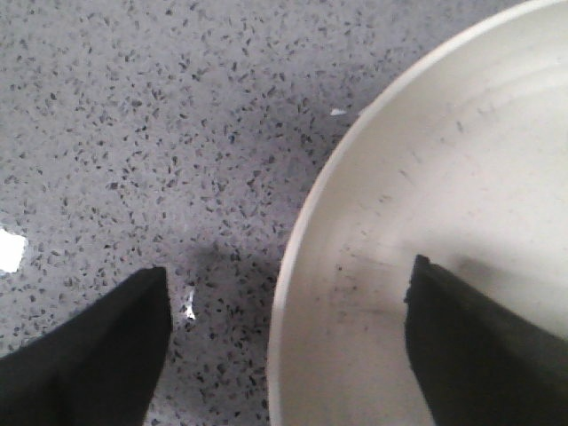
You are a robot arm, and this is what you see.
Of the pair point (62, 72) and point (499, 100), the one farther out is point (62, 72).
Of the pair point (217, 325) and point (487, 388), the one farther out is point (217, 325).
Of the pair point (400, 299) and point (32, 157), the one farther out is point (32, 157).
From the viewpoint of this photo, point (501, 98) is 13 centimetres away.
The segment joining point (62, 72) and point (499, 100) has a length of 15 centimetres.
